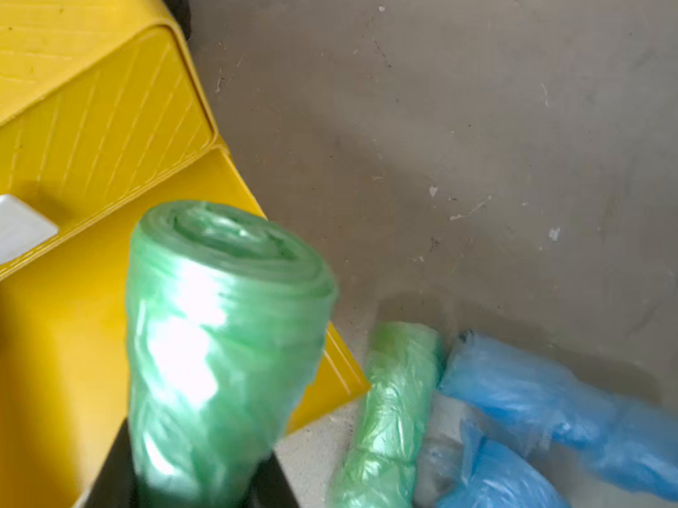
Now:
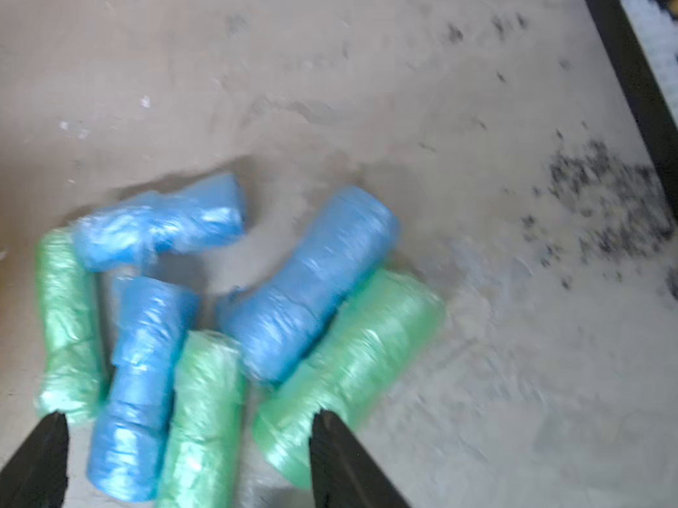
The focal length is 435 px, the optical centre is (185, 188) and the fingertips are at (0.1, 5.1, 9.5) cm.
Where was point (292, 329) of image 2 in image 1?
out of view
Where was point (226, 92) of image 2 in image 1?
out of view
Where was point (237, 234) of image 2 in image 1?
[663, 497]
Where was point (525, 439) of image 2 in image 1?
out of view
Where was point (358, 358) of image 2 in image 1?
out of view
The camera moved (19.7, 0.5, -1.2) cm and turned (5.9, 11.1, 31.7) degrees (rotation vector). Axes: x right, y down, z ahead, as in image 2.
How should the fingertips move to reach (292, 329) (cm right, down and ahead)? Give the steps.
In image 1: out of view, so can't triangulate
Estimated depth ≈ 21.6 cm
Right of the camera ≈ 5.3 cm
Down from the camera ≈ 6.5 cm
Offset = (right, down, depth) - fingertips = (5.3, 6.5, 21.6) - (0.1, 5.1, 9.5) = (5.2, 1.4, 12.1) cm
Would closing now pinch that exact spot? no
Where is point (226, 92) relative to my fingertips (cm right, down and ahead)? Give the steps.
In image 1: out of view, so can't triangulate
Estimated depth ≈ 30.6 cm
Right of the camera ≈ 2.9 cm
Down from the camera ≈ -6.3 cm
Offset = (right, down, depth) - fingertips = (2.9, -6.3, 30.6) - (0.1, 5.1, 9.5) = (2.8, -11.4, 21.1) cm
Would closing now pinch that exact spot? no
